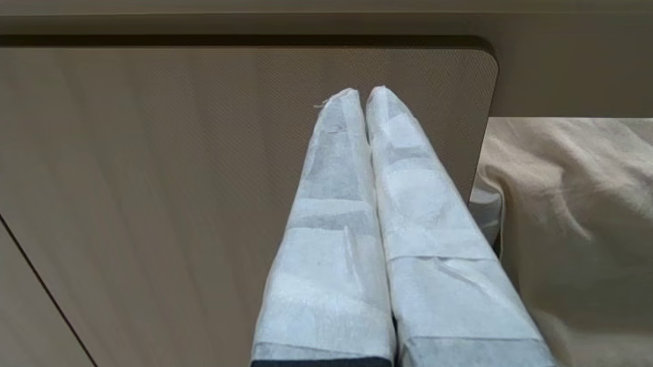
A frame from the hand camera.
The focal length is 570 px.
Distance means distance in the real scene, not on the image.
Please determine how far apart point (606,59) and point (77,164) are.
It comes to 39.5 centimetres.
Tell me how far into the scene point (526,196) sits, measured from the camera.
65.4 centimetres.
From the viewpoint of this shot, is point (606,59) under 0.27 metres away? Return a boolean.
false
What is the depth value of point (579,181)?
Point (579,181) sits about 66.2 centimetres away.
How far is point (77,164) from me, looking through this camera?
It's about 45.0 centimetres away.
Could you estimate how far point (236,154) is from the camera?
I'd say 43.5 centimetres.
